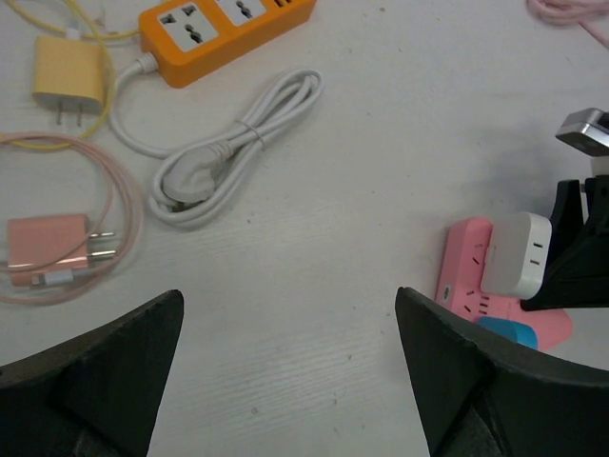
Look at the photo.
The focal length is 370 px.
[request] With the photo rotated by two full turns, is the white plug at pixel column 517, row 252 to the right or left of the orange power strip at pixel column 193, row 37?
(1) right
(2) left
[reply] (1) right
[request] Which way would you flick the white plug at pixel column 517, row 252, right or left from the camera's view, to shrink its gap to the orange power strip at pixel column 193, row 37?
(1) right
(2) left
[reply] (2) left
